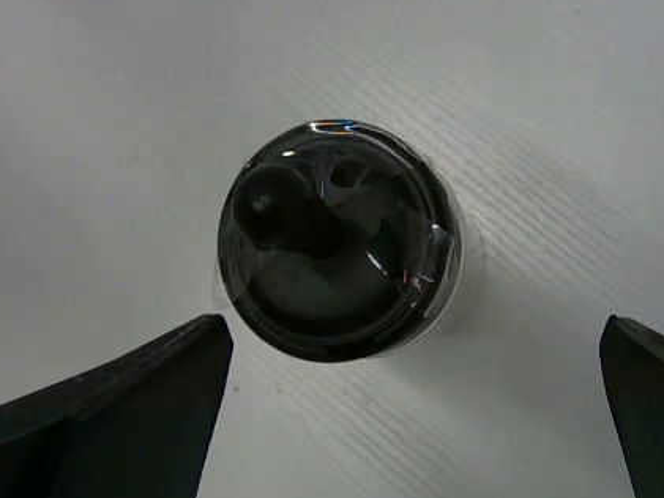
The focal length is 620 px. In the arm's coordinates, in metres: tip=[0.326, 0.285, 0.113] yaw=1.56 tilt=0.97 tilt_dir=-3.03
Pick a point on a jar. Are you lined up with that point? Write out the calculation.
Jar: at (335, 241)
Where the gripper would land if it went straight down: (411, 328)
Error right in the image ≈ -0.015 m
Error up in the image ≈ 0.021 m
Image right, in the arm's axes = (cos(yaw), sin(yaw)) = (cos(1.56), sin(1.56)) = (0.011, 1.000)
Image up, in the arm's axes = (-sin(yaw), cos(yaw)) = (-1.000, 0.011)
Move = error right × image right + error up × image up = -0.015 × (0.011, 1.000) + 0.021 × (-1.000, 0.011) = (-0.021, -0.015) m
Goal = tip + move = (0.326, 0.285) + (-0.021, -0.015) = (0.305, 0.270) m
Distance to move = √((-0.021)² + (-0.015)²) = 0.026 m
Lined up (within 0.02 m)? 0.026 ≥ 0.02, so no
